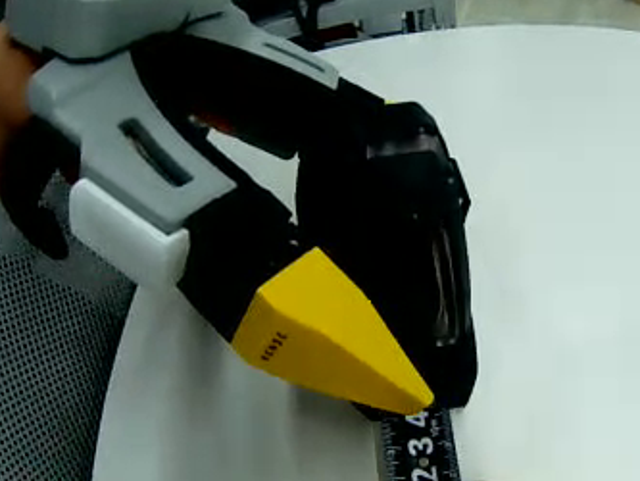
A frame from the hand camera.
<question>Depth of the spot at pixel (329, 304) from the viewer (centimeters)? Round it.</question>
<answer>That's 9 centimeters.</answer>
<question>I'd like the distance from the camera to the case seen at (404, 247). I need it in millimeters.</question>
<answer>About 96 millimeters.</answer>
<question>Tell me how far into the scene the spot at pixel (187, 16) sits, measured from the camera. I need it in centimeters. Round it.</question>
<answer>About 13 centimeters from the camera.</answer>
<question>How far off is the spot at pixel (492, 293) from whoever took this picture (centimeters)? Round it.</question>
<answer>Its depth is about 16 centimeters.</answer>
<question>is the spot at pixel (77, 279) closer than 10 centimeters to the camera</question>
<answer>No</answer>
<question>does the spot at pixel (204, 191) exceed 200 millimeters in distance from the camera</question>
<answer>No</answer>
